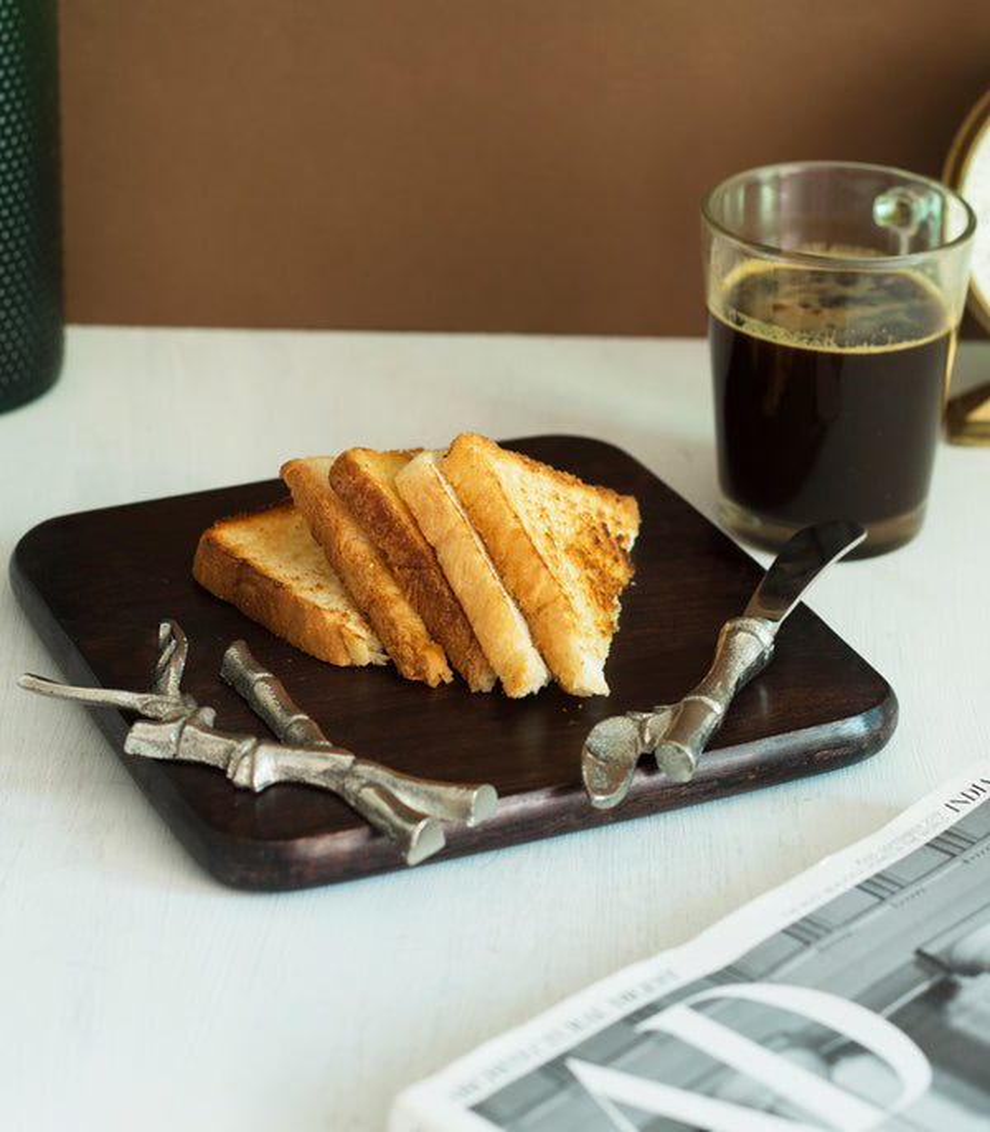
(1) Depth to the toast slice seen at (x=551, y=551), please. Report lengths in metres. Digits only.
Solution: 0.660
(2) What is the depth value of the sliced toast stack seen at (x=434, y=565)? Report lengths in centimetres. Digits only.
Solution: 65.4
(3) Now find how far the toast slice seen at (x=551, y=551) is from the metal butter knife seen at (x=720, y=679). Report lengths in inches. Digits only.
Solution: 2.8
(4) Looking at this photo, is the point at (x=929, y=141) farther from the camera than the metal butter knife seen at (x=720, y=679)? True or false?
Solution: true
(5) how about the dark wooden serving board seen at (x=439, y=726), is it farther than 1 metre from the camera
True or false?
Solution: false
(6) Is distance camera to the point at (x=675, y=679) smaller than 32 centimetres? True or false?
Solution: false
